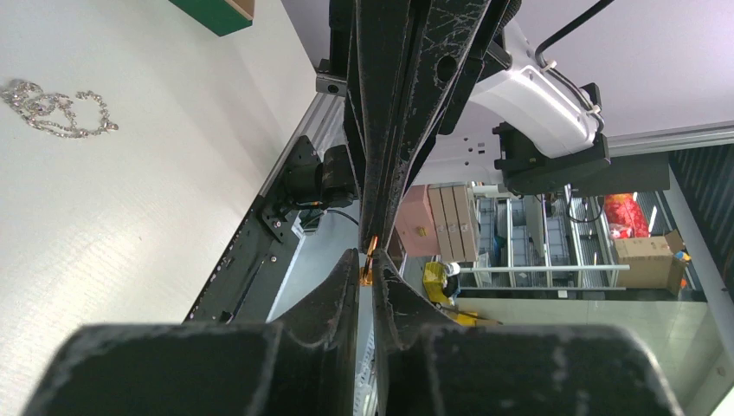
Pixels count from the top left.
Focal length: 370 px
[request] Does the surface at (690, 312) sit beyond the 330 inches mark from the camera? Answer in JSON.
[reply] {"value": false}
[request] What's the extra depth of the surface at (340, 196) beyond the surface at (55, 212)? I need it in inches. Answer in JSON.
[reply] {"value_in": 9.1}
[request] The surface at (340, 196) and the surface at (607, 275): distance? I need it in inches. Answer in JSON.
[reply] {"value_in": 169.1}
[request] Estimate the true distance between the surface at (690, 312) and the surface at (200, 315). I need it in inches. Answer in JSON.
[reply] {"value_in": 184.3}
[request] Depth of the surface at (317, 211) from the viewer? I need it in inches. Answer in JSON.
[reply] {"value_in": 27.4}
[request] Guess how far the surface at (200, 315) is from the lens. I need it in inches. Answer in JSON.
[reply] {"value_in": 17.6}
[request] Quick sanity check: the surface at (582, 265) more than 90 inches out from the camera? Answer in JSON.
[reply] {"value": true}
